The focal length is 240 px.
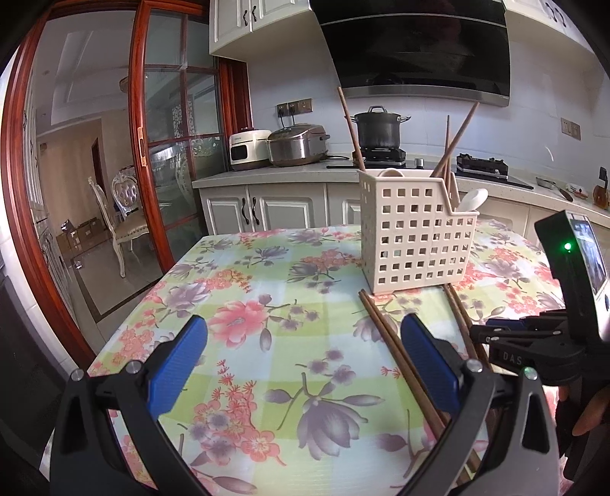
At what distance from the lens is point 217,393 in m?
0.176

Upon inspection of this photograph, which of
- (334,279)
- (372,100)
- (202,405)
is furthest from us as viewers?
(372,100)

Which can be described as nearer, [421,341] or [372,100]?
[421,341]

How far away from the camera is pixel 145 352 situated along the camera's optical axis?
0.216m

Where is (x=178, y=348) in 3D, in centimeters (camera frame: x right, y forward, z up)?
(-5.1, 8.0, -3.9)

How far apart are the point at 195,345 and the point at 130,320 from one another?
27.9cm

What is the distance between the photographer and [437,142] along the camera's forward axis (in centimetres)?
101.1

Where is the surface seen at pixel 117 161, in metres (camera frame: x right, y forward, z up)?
(-3.633, 3.272, 1.756)

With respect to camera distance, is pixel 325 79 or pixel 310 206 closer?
pixel 310 206

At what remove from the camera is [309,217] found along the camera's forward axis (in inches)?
36.70

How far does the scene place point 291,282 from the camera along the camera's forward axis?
34.0 cm

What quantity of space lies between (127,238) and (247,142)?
5.549 ft

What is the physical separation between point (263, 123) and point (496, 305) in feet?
5.444

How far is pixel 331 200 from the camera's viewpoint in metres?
0.850

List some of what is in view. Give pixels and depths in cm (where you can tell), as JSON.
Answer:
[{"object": "white perforated utensil basket", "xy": [416, 244], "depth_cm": 25.6}, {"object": "white spoon", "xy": [473, 200], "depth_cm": 24.2}, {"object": "kitchen counter", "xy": [290, 174], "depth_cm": 86.1}, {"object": "red-framed glass sliding door", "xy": [153, 153]}, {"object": "floral tablecloth", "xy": [267, 290], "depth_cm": 32.5}, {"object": "dark pot", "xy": [378, 130], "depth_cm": 83.8}]

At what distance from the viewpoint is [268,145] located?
1086 millimetres

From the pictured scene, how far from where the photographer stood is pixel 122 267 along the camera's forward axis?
1.919 m

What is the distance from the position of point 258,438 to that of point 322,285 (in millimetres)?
220
